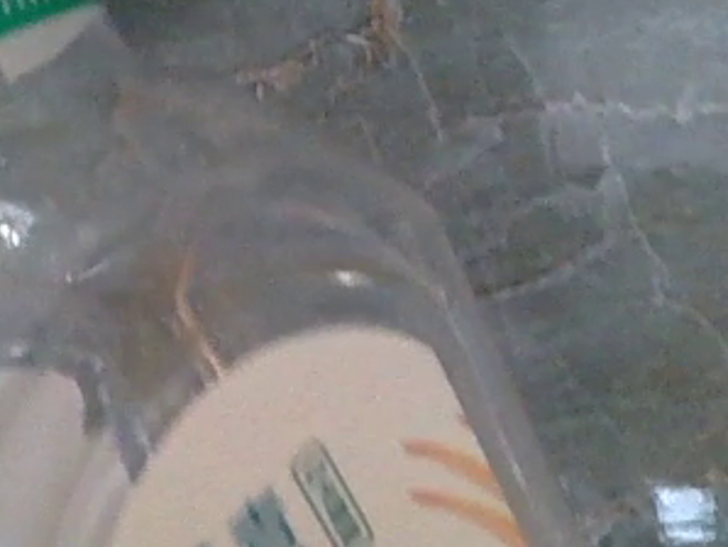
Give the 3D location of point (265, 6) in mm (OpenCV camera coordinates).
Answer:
(-11, -28, 101)

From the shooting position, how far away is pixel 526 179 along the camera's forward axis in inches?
4.19

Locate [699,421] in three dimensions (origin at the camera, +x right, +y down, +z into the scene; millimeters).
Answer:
(38, 17, 115)

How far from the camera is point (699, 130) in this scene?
0.104 meters

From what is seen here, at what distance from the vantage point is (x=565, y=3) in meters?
0.101

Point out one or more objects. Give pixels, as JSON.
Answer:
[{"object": "pale label", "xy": [172, 526]}]

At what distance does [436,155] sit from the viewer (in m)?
0.106

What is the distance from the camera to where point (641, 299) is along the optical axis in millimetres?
110

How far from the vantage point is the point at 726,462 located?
0.381 feet

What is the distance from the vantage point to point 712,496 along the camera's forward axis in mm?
118

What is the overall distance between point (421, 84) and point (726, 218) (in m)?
0.035

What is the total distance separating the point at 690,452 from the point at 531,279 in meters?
0.028

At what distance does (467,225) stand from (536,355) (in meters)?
0.017

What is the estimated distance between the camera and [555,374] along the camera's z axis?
0.372 feet
